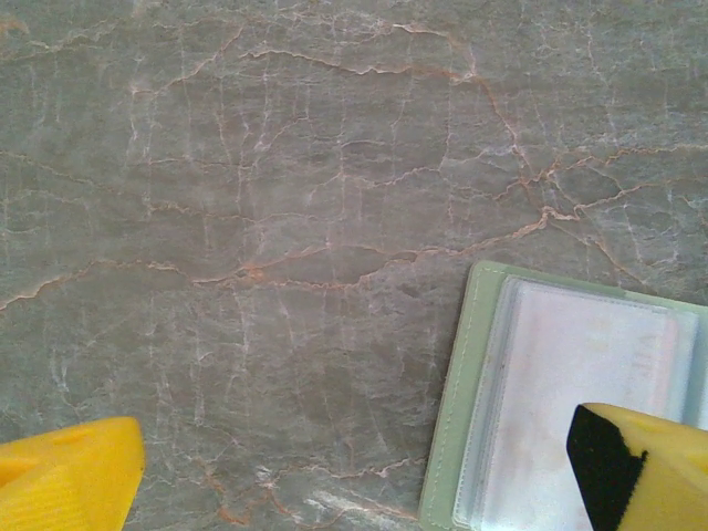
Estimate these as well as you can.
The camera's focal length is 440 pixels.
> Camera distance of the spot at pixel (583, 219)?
About 17.1 cm from the camera.
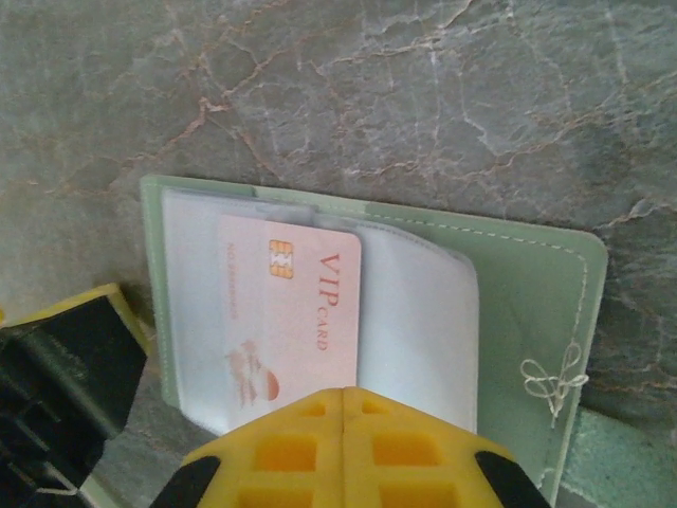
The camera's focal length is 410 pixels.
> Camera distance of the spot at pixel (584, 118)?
About 8.6 cm from the camera.
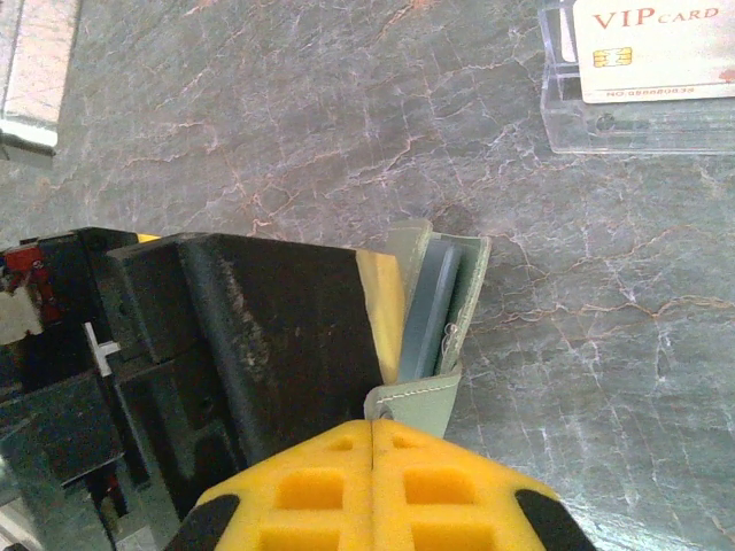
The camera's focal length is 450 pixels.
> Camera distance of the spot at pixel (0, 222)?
About 44.4 cm from the camera.
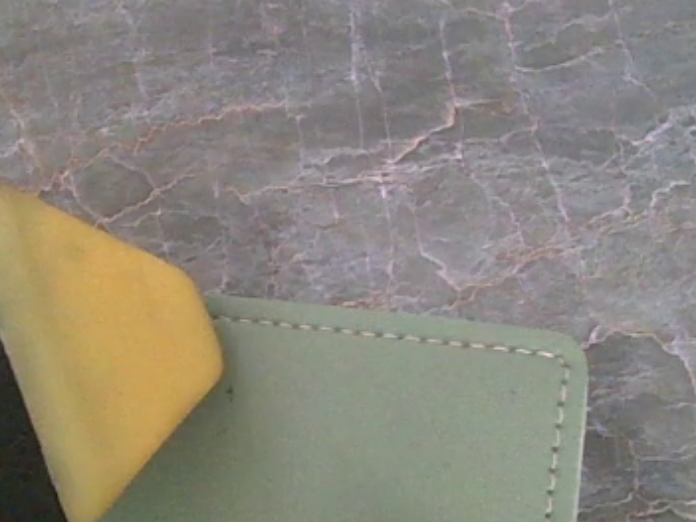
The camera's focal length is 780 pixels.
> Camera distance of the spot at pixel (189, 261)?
About 19.3 cm from the camera.
